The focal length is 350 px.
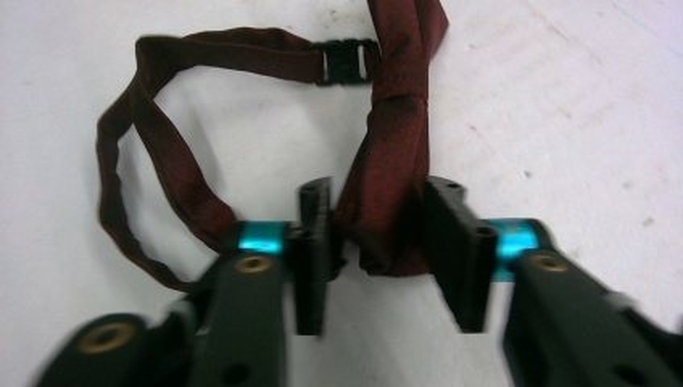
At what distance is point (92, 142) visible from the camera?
0.133 meters

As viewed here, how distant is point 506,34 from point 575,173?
72 mm

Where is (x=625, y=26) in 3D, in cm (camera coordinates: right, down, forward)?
(13.5, -7.9, 16.5)

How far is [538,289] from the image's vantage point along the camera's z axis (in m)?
0.060

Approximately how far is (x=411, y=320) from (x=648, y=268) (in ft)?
0.280

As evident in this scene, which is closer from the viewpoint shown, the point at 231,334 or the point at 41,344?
the point at 231,334

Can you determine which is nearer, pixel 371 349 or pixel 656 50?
pixel 371 349

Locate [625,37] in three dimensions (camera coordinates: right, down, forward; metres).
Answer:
(0.132, -0.072, 0.162)

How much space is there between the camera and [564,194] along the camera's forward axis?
13.0cm

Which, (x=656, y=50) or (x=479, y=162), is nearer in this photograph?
(x=479, y=162)

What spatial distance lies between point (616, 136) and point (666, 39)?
0.217 ft

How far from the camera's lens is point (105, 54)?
0.149 m

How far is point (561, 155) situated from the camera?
136 millimetres

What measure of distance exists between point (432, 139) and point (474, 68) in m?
0.043

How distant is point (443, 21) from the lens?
0.500 feet

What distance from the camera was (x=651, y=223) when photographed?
0.126 meters

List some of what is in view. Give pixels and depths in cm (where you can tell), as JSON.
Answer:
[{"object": "black buckle", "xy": [347, 60], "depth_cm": 13.5}, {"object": "dark red bow tie", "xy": [395, 121]}]

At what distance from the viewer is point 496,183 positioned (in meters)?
0.131
